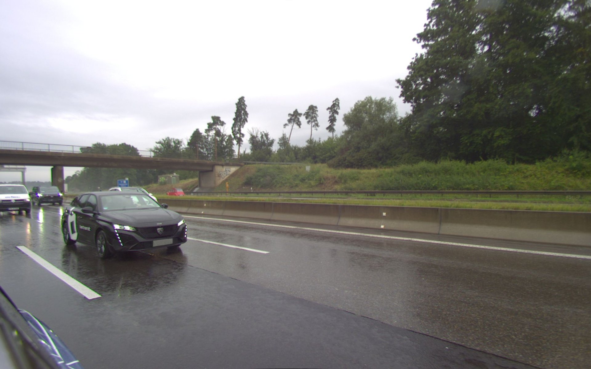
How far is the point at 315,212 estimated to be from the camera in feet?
39.9

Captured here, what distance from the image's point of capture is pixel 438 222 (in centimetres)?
914

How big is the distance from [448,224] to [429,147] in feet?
124

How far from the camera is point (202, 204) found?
57.1 feet

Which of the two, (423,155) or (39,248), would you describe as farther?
(423,155)

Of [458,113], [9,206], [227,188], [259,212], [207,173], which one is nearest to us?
[259,212]

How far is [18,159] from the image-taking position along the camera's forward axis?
129ft

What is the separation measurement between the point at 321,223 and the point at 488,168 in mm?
27817

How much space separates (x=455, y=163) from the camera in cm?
4030

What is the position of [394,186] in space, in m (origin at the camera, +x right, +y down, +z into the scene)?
(12.26, 0.39, 36.31)

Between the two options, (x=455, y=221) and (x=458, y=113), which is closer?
(x=455, y=221)

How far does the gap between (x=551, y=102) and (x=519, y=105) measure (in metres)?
3.70

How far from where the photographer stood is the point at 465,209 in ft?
28.7

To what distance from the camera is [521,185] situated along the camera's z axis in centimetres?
2858

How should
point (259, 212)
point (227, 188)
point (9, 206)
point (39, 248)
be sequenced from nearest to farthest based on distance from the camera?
point (39, 248) < point (259, 212) < point (9, 206) < point (227, 188)

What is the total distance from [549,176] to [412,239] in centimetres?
2704

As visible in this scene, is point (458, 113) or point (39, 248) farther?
point (458, 113)

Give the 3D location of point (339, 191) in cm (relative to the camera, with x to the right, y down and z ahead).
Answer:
(659, 109, 4127)

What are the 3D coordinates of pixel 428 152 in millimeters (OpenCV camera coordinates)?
(20454, -4454, 45824)

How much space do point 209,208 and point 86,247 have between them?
9.08 meters

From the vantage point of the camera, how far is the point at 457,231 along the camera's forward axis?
28.6 ft

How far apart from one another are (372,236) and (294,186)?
38.7 m

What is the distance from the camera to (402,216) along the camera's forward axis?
989cm
